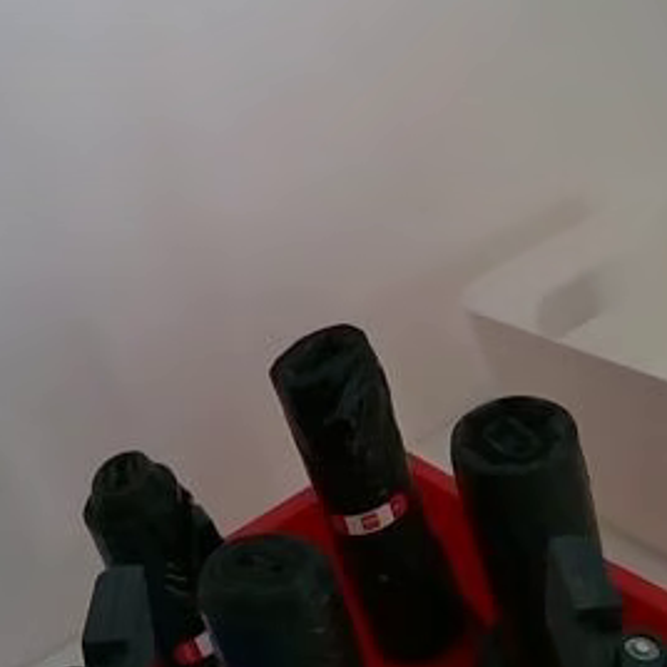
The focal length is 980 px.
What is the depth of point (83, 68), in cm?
48.9
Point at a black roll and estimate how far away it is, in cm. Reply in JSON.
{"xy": [329, 377], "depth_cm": 39.1}
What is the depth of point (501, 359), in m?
0.51
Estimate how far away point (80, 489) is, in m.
0.53
